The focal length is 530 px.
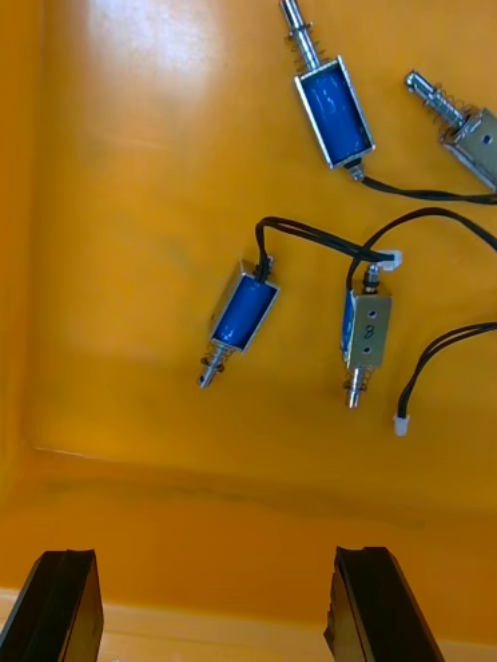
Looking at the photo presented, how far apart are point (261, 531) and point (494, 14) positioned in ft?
0.67

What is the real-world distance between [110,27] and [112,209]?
0.189ft

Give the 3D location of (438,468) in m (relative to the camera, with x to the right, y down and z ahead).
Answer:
(0.085, 0.062, 0.241)

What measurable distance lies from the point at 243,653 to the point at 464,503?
0.406 feet

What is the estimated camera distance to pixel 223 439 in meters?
0.23

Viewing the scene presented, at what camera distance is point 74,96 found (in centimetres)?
16.7

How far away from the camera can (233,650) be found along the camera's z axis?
188 mm

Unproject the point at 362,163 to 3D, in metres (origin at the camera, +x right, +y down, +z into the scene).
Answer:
(0.039, -0.058, 0.182)

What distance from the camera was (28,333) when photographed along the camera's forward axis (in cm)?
20.1

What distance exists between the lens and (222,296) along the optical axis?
0.20 m

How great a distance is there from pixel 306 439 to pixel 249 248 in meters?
0.09

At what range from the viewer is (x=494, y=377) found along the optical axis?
22.3 centimetres

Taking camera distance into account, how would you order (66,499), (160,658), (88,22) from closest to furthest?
(88,22) → (160,658) → (66,499)

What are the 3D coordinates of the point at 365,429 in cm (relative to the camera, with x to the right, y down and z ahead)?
(5.0, 4.2, 23.0)

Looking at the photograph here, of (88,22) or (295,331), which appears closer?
(88,22)

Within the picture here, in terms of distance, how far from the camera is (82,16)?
15.8 cm

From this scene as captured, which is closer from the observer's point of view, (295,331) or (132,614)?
(132,614)

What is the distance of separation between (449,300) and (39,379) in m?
0.17

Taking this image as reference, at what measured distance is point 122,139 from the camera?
17.4 cm

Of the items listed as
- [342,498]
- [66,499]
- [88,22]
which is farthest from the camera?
[342,498]

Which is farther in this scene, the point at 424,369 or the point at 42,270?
the point at 424,369

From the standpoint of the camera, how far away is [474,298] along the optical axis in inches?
8.16

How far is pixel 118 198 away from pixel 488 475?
20.1 centimetres
